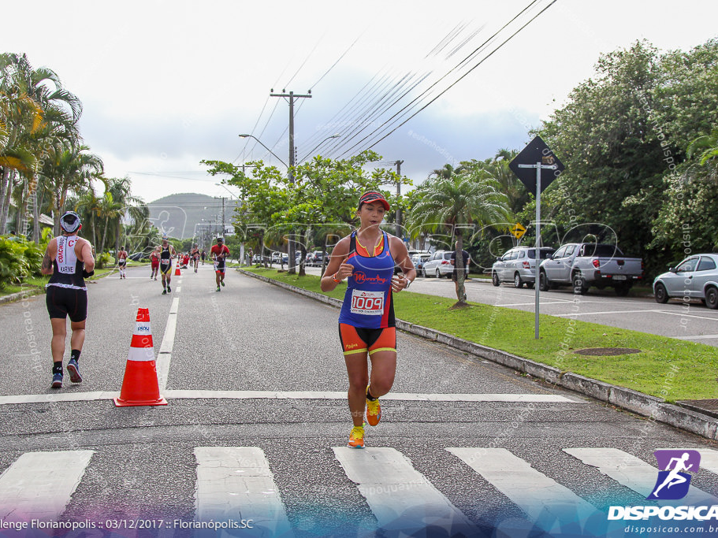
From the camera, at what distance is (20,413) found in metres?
5.63

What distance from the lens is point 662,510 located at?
12.5ft

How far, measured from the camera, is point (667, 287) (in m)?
19.0

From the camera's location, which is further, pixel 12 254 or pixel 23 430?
pixel 12 254

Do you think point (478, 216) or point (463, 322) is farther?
point (478, 216)

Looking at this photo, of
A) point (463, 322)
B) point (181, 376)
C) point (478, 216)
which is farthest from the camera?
point (478, 216)

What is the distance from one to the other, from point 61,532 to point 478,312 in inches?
469

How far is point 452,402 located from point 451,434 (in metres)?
1.21

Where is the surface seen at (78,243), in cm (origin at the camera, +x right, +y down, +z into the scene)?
(-296, -27, 691)

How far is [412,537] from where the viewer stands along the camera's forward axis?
10.9 feet

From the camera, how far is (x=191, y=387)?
6840mm

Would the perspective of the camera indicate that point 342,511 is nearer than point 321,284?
Yes

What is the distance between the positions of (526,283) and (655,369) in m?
20.0

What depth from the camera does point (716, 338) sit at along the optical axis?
1117 centimetres

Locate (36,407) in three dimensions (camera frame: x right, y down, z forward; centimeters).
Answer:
(-288, 124, 583)

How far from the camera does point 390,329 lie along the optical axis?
4802mm

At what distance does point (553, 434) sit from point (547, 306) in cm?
1254

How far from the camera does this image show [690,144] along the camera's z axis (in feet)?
65.0

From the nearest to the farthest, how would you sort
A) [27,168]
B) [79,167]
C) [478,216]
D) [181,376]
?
[181,376]
[478,216]
[27,168]
[79,167]

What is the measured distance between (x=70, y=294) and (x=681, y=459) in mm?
5857

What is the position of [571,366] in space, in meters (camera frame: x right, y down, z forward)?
(2.63, 1.21, 8.10)

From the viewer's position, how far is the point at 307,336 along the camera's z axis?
36.6ft

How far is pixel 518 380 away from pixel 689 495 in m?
3.97
